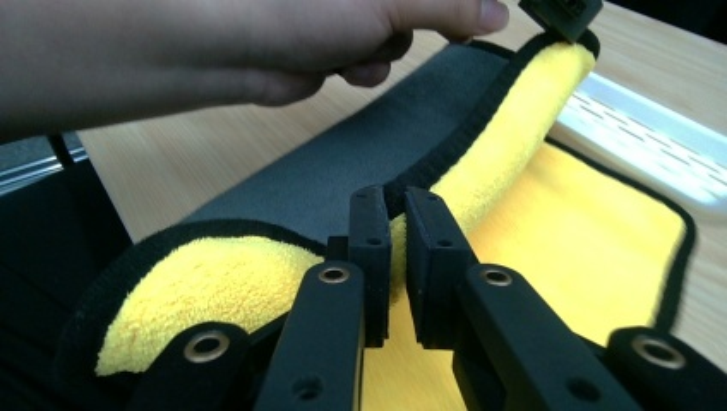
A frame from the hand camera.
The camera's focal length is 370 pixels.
**Question:** What depth would a depth sensor at the camera report for the cloth @ (516, 163) in inches?
**Answer:** 6.7 inches

**Question:** Depth of pixel (599, 95) from the viewer in inches?
**Answer:** 11.8 inches

**Question:** How far into the scene is pixel (693, 160), counting from the camera in inches?
**Answer:** 10.2 inches

**Question:** Please tell me the depth of pixel (318, 276) as seen from the camera. Use inches.
**Answer:** 2.8 inches

**Question:** how far is it the cloth @ (516, 163) to pixel (535, 178)
Use inches.
**Answer:** 3.7 inches

